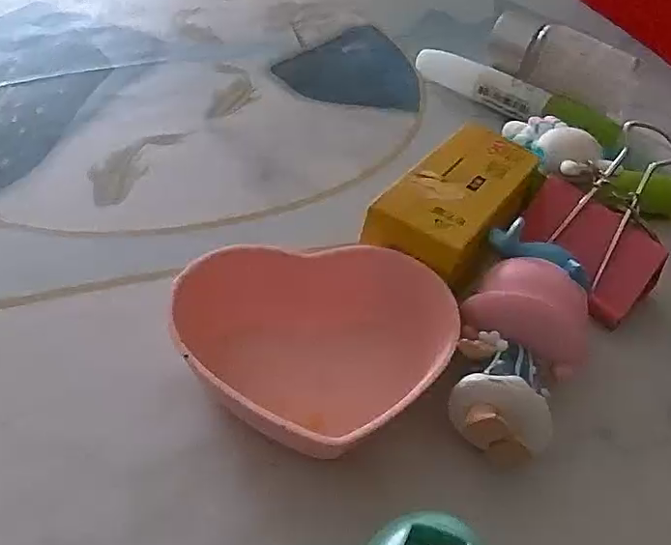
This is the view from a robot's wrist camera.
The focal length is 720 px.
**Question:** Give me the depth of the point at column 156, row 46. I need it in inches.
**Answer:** 13.2 in.

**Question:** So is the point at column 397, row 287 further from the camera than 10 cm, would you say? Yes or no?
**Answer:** Yes.

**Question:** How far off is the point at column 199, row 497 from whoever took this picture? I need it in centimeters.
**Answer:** 16.8 cm.

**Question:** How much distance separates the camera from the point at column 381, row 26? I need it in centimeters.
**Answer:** 37.8 cm.

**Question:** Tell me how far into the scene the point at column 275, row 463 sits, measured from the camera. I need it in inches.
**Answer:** 6.9 in.

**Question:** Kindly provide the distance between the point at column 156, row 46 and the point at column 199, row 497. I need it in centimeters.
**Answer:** 24.1 cm.

